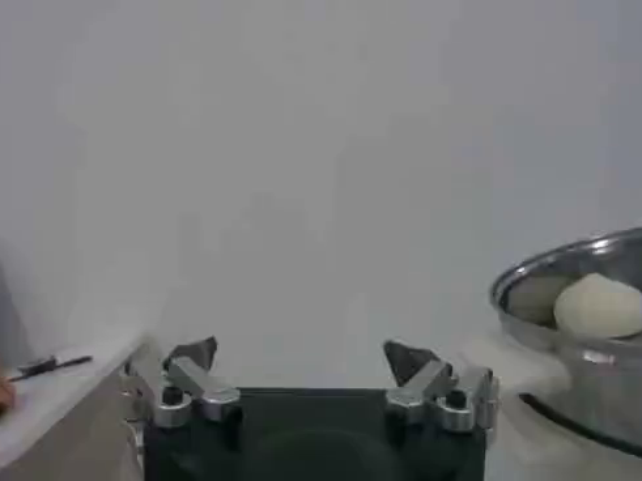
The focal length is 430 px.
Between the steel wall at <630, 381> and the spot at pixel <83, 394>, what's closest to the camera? The steel wall at <630, 381>.
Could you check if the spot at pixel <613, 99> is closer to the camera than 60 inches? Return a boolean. True
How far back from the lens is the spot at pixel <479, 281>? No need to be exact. About 28 inches.
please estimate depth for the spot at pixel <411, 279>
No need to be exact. About 28 inches.
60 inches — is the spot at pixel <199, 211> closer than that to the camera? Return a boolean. True
